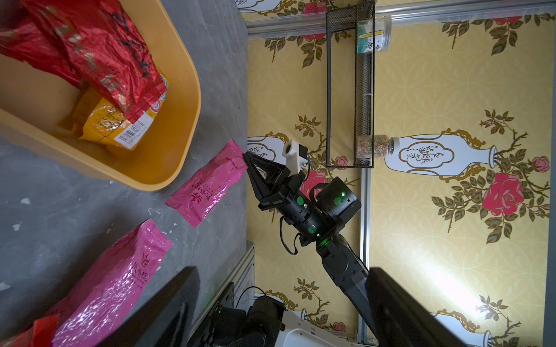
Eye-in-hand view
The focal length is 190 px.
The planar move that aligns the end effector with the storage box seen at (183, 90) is 12.5 cm to the left and 5.9 cm up.
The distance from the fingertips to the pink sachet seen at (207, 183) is 22.2 cm.
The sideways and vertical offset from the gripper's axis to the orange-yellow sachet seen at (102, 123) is 16.4 cm to the left and 4.2 cm up.
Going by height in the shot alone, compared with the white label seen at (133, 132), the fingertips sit lower.
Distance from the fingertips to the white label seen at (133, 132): 20.7 cm.
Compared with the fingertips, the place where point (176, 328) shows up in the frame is lower.
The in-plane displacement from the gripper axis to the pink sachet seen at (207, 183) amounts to 10.6 cm to the left and 6.0 cm down.
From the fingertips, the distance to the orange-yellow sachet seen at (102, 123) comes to 20.6 cm.
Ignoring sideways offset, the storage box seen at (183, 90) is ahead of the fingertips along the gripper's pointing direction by 20.6 cm.
